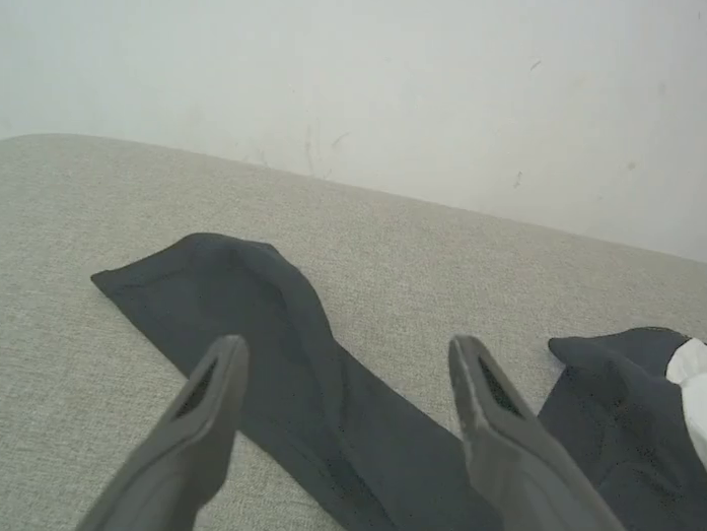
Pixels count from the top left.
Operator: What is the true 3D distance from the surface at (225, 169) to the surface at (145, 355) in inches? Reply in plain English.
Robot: Taking depth into account, the surface at (225, 169) and the surface at (145, 355) are 10.7 inches apart.
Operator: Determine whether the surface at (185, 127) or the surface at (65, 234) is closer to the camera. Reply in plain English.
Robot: From the camera's viewpoint, the closer of the surface at (185, 127) and the surface at (65, 234) is the surface at (65, 234).
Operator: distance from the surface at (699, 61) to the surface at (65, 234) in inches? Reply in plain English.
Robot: From the surface at (699, 61) to the surface at (65, 234) it is 23.7 inches.
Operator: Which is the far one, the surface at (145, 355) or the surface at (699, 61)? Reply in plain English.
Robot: Measured from the camera, the farther of the surface at (145, 355) and the surface at (699, 61) is the surface at (699, 61).
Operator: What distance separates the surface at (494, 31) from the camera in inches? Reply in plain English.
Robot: The range from the camera to the surface at (494, 31) is 20.2 inches.
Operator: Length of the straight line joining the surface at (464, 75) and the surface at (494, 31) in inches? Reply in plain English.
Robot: From the surface at (464, 75) to the surface at (494, 31) it is 2.0 inches.
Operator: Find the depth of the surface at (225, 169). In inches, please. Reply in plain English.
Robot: In camera coordinates, the surface at (225, 169) has a depth of 18.9 inches.
